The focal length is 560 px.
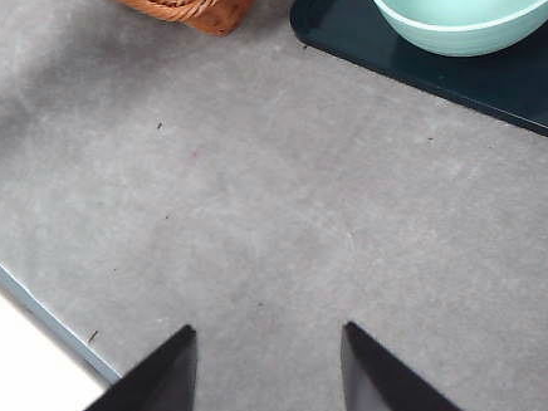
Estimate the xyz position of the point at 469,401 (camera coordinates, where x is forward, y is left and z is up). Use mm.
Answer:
(285, -97, -98)

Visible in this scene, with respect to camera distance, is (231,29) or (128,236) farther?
(231,29)

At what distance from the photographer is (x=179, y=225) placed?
384 mm

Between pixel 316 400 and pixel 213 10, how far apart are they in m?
0.27

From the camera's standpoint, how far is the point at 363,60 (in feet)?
1.24

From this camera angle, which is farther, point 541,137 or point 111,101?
point 111,101

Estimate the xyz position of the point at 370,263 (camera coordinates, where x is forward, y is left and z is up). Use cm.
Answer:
(32.9, -5.6, -3.4)

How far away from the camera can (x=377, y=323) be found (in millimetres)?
315

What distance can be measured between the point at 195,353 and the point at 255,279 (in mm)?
230

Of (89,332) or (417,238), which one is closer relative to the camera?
(417,238)

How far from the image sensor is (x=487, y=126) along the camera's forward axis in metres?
0.34

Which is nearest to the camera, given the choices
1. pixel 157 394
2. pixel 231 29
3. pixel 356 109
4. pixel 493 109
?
pixel 157 394

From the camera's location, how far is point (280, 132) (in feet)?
1.26

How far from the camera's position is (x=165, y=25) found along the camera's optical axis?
464 millimetres

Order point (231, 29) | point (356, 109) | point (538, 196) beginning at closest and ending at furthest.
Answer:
point (538, 196)
point (356, 109)
point (231, 29)

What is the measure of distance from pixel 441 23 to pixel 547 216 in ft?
0.47

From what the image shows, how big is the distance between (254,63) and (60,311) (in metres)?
0.22

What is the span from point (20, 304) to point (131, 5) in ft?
0.75

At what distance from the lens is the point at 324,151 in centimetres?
36.8

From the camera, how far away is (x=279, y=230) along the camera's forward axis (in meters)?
0.36

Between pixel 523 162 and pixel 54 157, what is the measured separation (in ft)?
1.11

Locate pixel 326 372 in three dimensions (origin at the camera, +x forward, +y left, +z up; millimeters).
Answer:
(313, -29, -92)

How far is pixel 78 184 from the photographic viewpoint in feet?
1.41
